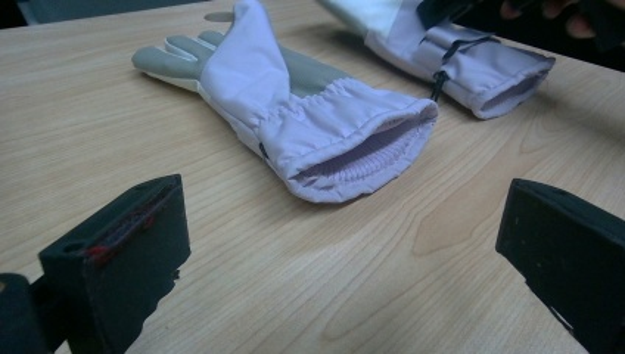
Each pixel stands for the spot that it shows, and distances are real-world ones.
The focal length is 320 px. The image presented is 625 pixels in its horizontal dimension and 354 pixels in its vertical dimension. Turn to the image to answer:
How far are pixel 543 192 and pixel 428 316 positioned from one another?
75 mm

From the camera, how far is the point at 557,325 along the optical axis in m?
0.13

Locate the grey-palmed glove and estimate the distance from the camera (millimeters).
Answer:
(295, 111), 188 millimeters

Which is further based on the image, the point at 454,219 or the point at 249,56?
the point at 249,56

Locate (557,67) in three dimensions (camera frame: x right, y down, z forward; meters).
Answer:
(0.262, -0.118, 0.339)

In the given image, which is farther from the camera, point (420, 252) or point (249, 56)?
point (249, 56)

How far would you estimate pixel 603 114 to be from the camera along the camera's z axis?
26.5 cm

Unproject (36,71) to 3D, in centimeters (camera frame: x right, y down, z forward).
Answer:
(-24.4, -9.3, 28.0)

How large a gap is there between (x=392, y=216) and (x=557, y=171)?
0.12 meters

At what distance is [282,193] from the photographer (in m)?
0.18

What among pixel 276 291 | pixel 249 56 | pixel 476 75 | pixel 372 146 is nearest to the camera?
pixel 276 291

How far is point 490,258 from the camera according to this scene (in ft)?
0.50

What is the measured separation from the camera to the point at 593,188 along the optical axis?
19.5 centimetres

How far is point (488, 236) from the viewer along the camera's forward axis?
6.39 inches

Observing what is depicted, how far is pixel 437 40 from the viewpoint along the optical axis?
0.26m

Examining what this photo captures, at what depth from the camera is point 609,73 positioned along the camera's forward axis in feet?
1.08

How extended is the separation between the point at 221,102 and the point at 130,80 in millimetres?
130

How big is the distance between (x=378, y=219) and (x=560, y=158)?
0.15 meters
